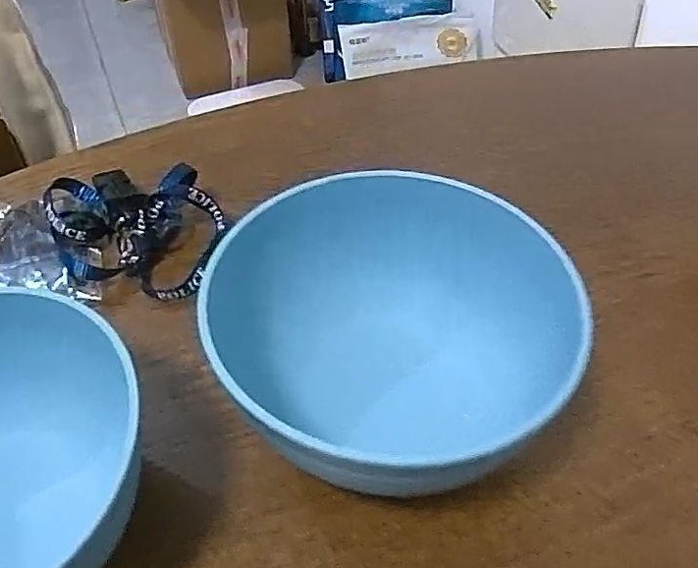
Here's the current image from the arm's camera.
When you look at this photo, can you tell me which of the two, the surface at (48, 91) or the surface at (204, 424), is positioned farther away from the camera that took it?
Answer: The surface at (48, 91) is the more distant one.
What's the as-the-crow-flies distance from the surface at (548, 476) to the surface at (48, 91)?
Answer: ~51.4 centimetres
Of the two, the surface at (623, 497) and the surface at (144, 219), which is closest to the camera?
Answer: The surface at (623, 497) is nearer the lens.
